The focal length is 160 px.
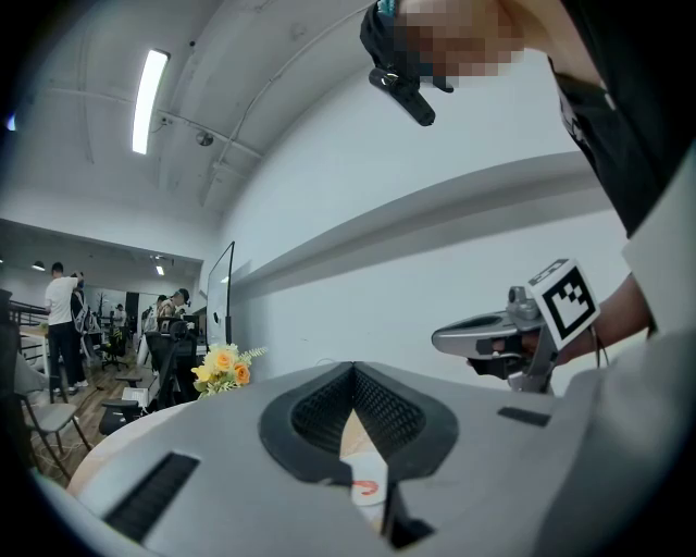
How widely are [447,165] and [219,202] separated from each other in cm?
326.2

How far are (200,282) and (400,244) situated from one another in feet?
10.087

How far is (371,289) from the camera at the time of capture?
715 mm

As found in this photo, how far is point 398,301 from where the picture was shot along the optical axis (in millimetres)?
637

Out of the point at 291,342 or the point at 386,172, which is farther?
the point at 291,342

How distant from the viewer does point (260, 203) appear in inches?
49.57

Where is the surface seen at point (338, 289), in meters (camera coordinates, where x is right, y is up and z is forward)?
(-0.053, -0.052, 0.826)

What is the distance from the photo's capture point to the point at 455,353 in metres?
0.175

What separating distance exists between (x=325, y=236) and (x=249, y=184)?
1.712 m

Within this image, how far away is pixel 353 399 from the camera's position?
97mm

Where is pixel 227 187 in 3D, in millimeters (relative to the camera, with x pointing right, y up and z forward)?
(-1849, 1407, 1968)

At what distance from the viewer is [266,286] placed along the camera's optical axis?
128.3 centimetres

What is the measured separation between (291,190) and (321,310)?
2.551 ft

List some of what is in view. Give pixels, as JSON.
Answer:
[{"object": "plate", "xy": [359, 472]}]

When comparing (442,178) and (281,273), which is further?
(281,273)

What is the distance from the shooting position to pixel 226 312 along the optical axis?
972mm

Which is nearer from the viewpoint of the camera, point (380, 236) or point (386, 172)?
point (386, 172)

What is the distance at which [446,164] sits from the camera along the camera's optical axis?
417mm
